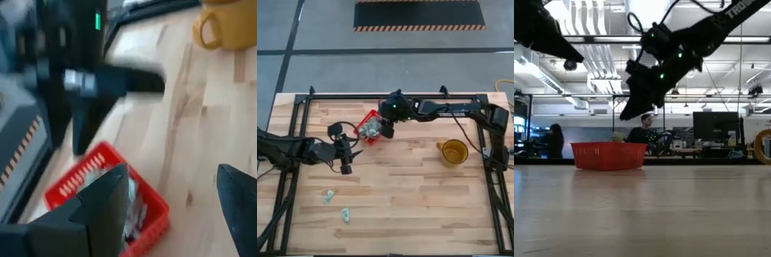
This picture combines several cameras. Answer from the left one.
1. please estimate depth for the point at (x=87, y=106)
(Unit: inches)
That's 9.0in.
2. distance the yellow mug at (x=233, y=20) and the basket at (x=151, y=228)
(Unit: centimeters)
Somewhere around 34.0cm.
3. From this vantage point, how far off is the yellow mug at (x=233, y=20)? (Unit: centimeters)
The depth is 38.1cm.
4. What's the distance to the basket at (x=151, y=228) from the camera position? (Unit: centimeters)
Close to 24.1cm.
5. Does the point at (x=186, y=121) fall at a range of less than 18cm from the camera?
No.
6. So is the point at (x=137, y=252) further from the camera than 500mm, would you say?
No.
